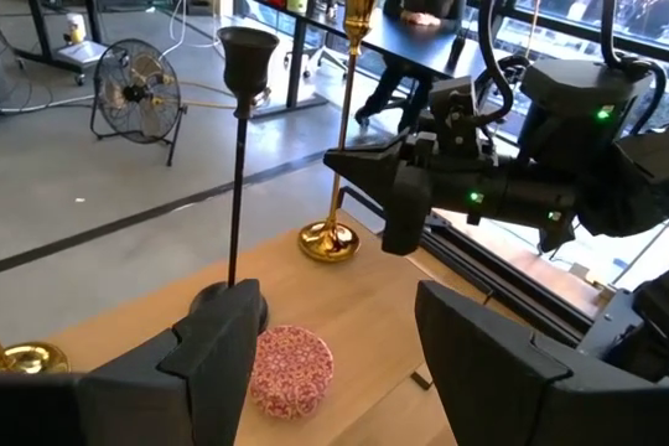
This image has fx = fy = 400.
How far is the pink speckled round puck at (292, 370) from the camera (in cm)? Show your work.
True size ≈ 6.3 cm
Endpoints: (284, 418), (300, 327)
Apparent size = sqrt((300 - 284)^2 + (418 - 327)^2) = 92 px
Depth = focal length * true size / apparent size = 400 * 6.3 / 92 = 27.4 cm
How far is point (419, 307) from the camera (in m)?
0.10
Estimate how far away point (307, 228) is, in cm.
45.0
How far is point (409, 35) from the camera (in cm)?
209.9
